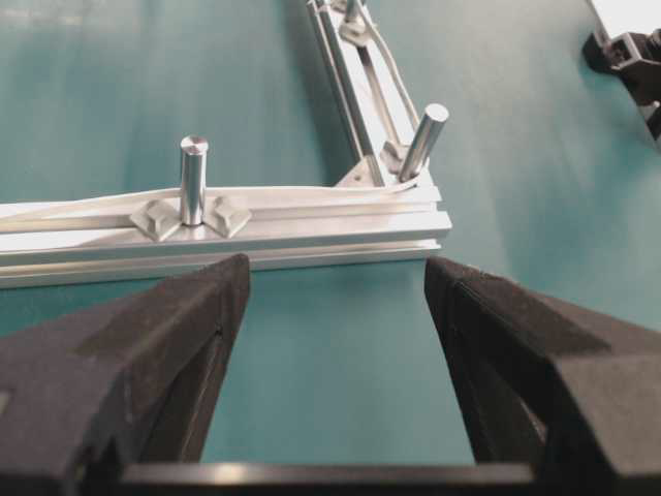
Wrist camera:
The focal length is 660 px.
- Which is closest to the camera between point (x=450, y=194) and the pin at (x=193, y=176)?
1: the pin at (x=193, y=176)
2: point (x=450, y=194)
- 1: the pin at (x=193, y=176)
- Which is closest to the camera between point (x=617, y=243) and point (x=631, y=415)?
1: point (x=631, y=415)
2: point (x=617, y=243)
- 1: point (x=631, y=415)
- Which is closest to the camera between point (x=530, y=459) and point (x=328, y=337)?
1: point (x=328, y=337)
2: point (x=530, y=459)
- 2: point (x=530, y=459)
